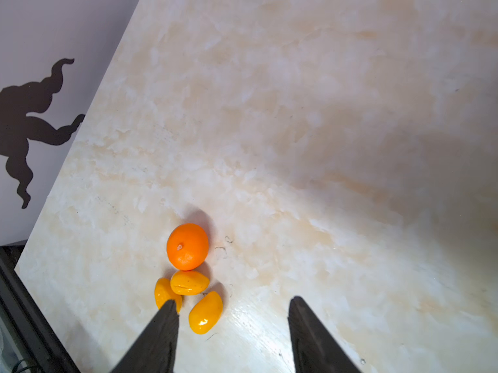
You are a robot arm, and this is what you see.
Is the orange at pixel (188, 241) left or right of the gripper, and by how much? [cm] Roughly is fine.
=> left 4 cm
How far must the jaws travel forward to reach the level of the orange at pixel (188, 241)? [cm] Roughly is fine.
=> 10 cm
